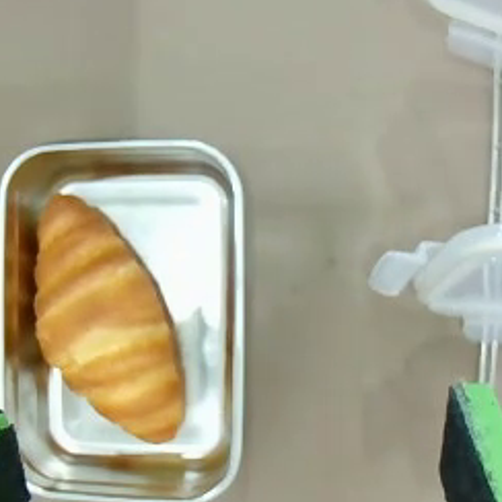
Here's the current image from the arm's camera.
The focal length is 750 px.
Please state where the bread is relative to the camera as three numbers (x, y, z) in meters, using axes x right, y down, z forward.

-0.057, 0.046, 0.380

